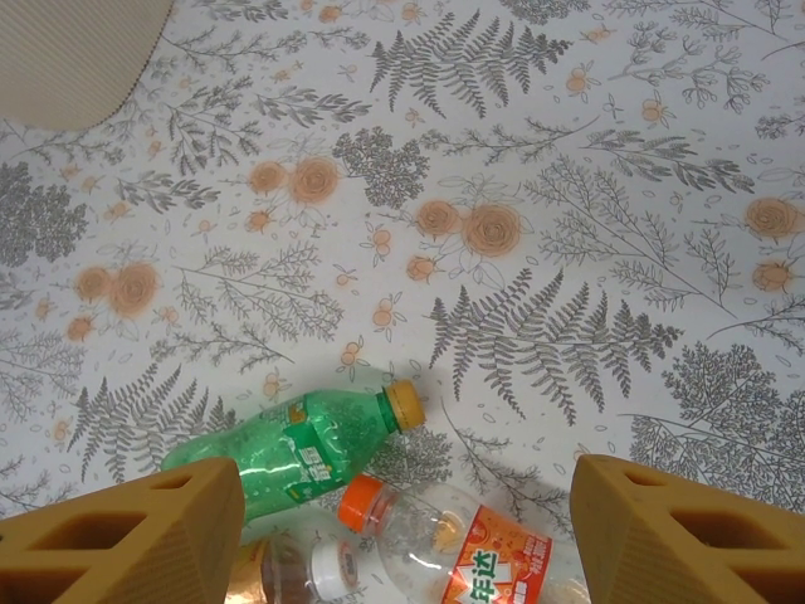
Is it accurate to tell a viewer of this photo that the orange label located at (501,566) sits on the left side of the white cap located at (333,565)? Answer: no
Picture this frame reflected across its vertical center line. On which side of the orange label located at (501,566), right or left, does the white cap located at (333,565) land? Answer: right
